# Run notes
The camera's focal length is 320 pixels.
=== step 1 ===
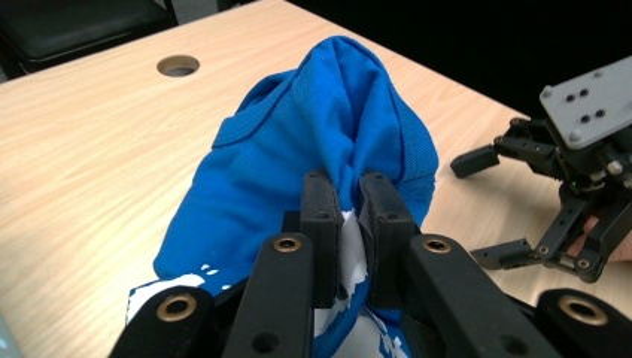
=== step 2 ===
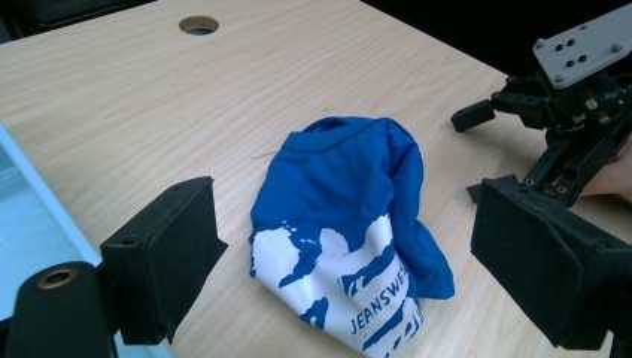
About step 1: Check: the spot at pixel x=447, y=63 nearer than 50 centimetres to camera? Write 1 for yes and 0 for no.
0

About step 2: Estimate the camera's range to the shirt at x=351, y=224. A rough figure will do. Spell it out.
twenty-two centimetres

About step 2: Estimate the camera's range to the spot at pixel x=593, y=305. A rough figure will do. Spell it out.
six centimetres

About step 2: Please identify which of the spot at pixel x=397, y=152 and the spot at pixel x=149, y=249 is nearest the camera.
the spot at pixel x=149, y=249

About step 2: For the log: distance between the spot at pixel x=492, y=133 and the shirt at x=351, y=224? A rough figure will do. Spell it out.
twenty-four centimetres

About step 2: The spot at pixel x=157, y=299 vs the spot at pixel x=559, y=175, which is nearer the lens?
the spot at pixel x=157, y=299

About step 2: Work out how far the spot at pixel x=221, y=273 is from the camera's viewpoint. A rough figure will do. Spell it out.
twenty-three centimetres

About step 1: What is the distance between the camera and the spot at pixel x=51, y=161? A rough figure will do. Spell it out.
twenty-eight centimetres

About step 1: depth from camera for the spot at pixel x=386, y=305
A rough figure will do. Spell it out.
eight centimetres

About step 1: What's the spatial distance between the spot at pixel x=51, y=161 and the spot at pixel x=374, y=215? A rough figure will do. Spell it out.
thirty-two centimetres

